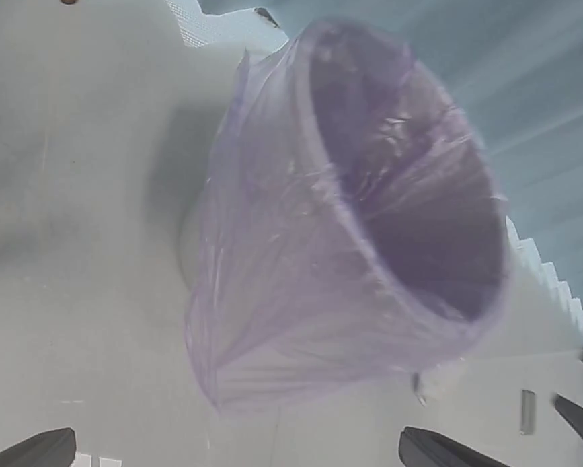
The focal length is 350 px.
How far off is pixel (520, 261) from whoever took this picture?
Measured from the camera, pixel (520, 261) is 98 centimeters away.
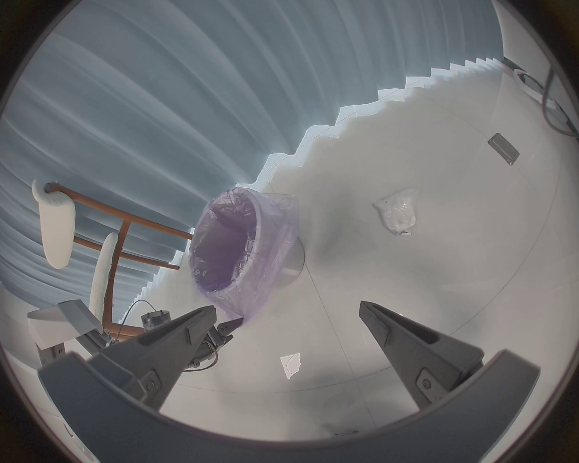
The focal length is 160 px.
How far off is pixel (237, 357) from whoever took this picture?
Measured from the camera, pixel (237, 357) is 44 centimeters away.
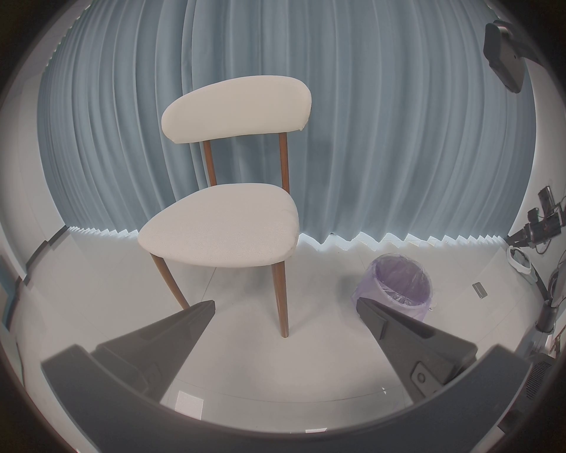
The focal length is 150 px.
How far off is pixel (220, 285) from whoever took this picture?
Measured from the camera, pixel (220, 285) is 67 centimeters away.
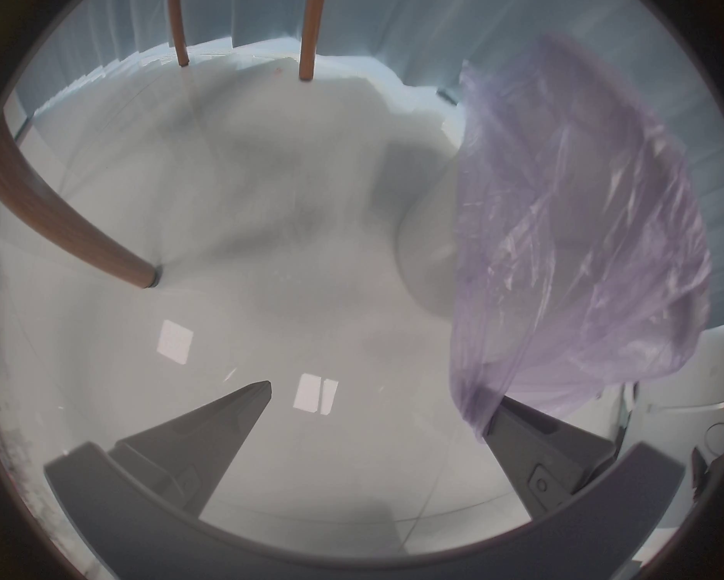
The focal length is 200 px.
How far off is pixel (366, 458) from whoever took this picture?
Measured from the camera, pixel (366, 458) is 19 centimeters away.
